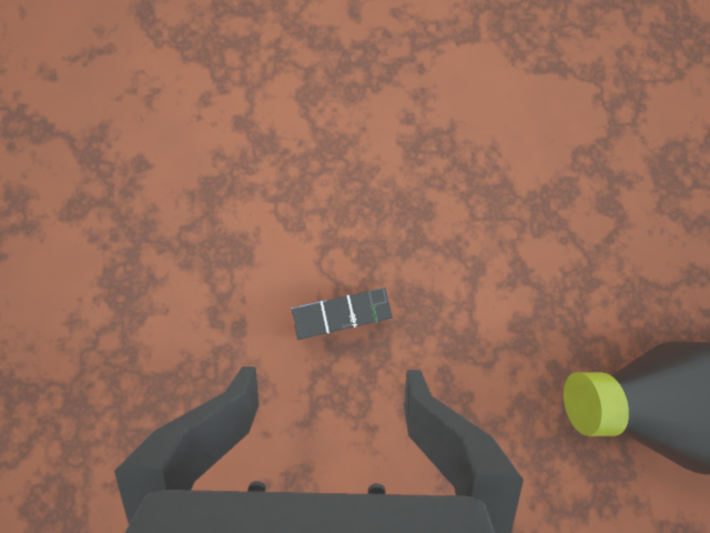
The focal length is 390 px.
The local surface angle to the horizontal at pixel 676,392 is 38 deg.
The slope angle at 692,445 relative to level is 45 deg.
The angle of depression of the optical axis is 82 deg.
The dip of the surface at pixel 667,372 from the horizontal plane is 59 deg.
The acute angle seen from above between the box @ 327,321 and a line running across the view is 13 deg.
